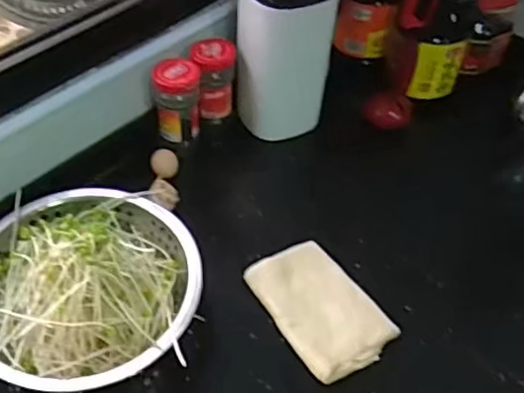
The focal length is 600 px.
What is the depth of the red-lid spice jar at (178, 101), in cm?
86.4
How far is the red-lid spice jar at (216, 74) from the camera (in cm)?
90.0
